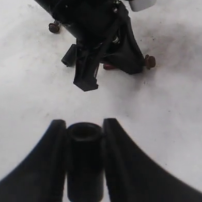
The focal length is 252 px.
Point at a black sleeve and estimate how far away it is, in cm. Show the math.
Position in the image: (83, 161)
Endpoints: (67, 162), (102, 162)
Apparent span = 102 − 67 = 35 px
True span ≈ 1.5 cm
Depth = focal length × true span / apparent span = 252 × 1.5 / 35 = 10.8 cm
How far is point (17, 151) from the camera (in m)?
0.350
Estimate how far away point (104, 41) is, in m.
0.265
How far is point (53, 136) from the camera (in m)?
0.096
